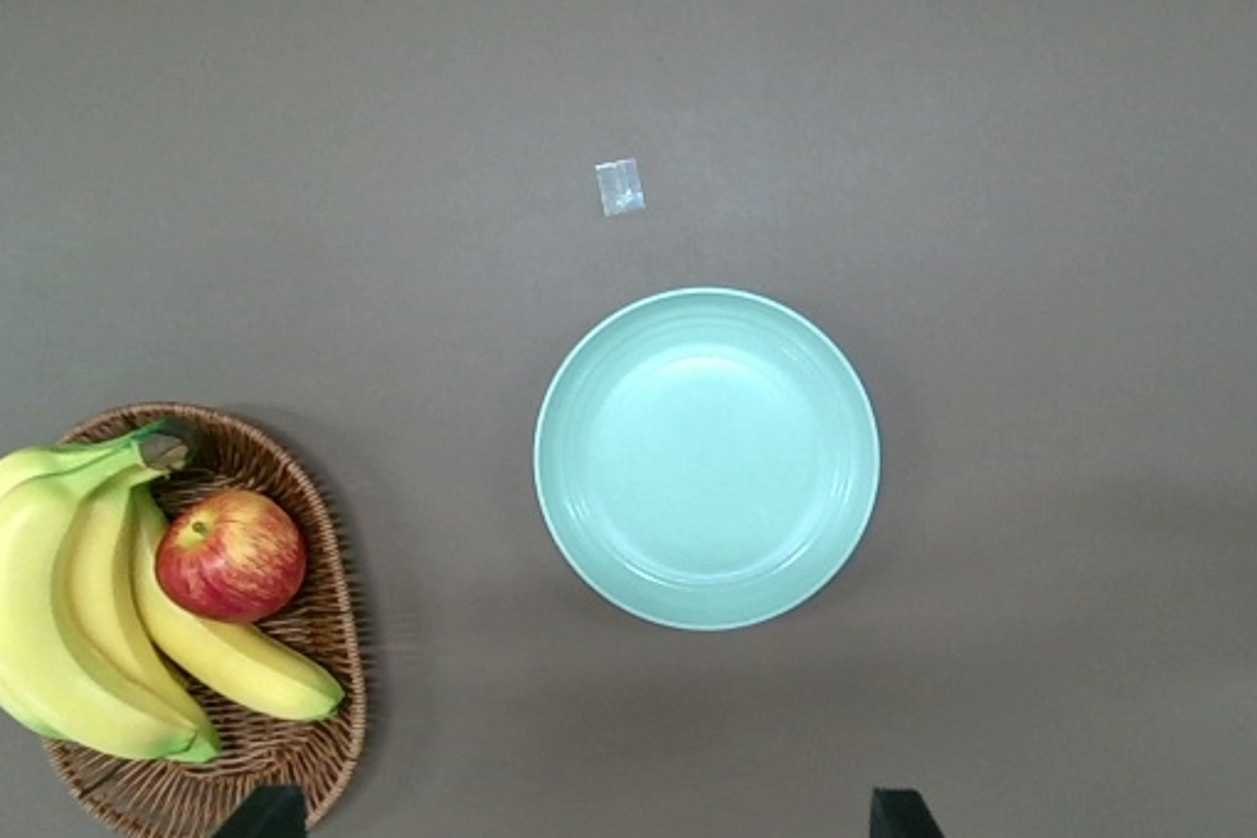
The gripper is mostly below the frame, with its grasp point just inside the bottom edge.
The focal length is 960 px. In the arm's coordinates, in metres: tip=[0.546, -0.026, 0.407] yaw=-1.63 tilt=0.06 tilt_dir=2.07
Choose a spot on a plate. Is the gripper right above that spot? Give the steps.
Plate: pixel (706, 437)
Going straight down, the gripper lands at: (670, 468)
Error right in the picture ≈ 0.022 m
Error up in the picture ≈ 0.018 m
Picture right, in the arm's axes = (cos(yaw), sin(yaw)) = (cos(-1.63), sin(-1.63)) = (-0.059, -0.998)
Picture up, in the arm's axes = (-sin(yaw), cos(yaw)) = (0.998, -0.059)
Move = error right × picture right + error up × picture up = 0.022 × (-0.059, -0.998) + 0.018 × (0.998, -0.059) = (0.017, -0.023) m
Target = tip + move = (0.546, -0.026) + (0.017, -0.023) = (0.563, -0.049) m
Length of the move = √(0.017² + (-0.023)²) = 0.029 m
Lined up (within 0.02 m)? 0.029 ≥ 0.02, so no
